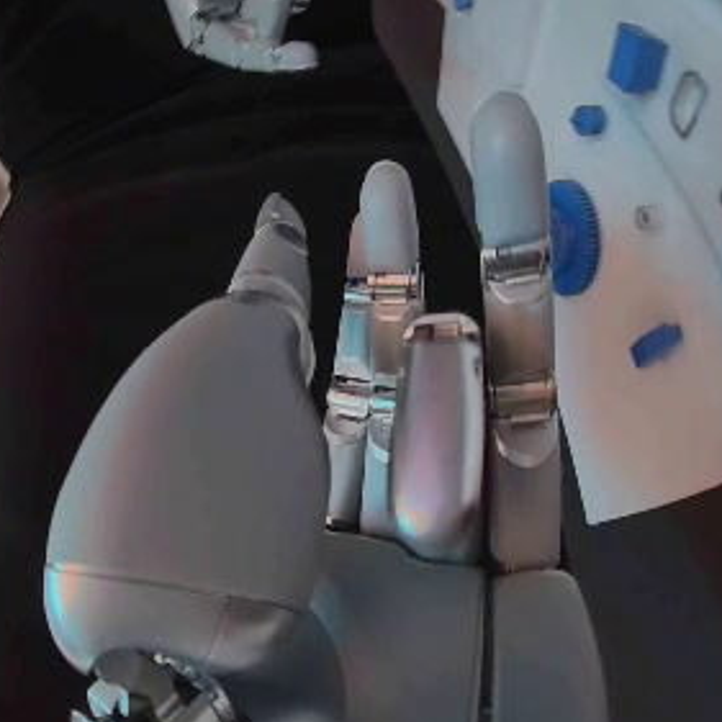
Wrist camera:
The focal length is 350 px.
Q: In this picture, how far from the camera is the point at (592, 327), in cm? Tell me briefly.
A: Its depth is about 21.8cm.
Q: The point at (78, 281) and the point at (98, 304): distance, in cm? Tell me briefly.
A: Somewhere around 12.8cm.
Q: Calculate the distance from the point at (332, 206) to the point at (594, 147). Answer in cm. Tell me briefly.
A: Approximately 67.3cm.
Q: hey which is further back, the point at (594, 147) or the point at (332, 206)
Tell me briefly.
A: It would be the point at (332, 206).
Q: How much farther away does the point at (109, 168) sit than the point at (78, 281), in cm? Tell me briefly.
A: It's 12.1cm deeper.
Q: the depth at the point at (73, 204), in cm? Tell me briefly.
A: It's roughly 81.5cm from the lens.
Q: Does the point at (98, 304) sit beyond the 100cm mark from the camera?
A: no
